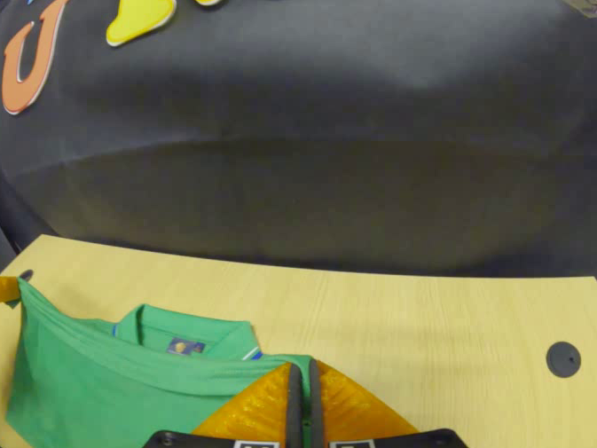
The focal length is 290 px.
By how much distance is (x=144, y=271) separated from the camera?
37.2cm

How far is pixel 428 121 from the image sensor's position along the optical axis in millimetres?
219

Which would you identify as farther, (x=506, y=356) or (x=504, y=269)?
(x=504, y=269)

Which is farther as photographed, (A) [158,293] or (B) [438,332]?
(A) [158,293]

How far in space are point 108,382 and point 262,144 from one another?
0.985 feet

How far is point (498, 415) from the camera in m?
0.142

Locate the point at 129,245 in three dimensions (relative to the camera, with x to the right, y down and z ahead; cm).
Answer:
(-29.0, 3.7, 42.7)

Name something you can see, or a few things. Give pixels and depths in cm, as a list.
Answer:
- shirt (86, 393): 16.6 cm
- collar (184, 331): 26.9 cm

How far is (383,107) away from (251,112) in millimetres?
122

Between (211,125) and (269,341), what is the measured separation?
10.04 inches

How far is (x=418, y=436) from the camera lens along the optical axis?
56 mm

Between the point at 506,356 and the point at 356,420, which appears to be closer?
the point at 356,420

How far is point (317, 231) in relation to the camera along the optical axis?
32.7 cm

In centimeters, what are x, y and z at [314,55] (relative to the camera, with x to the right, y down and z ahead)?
(1.3, -16.6, 20.6)

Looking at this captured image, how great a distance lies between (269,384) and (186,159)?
278mm

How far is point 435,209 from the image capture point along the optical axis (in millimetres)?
274

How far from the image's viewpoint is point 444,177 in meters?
0.249

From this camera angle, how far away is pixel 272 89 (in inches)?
9.18
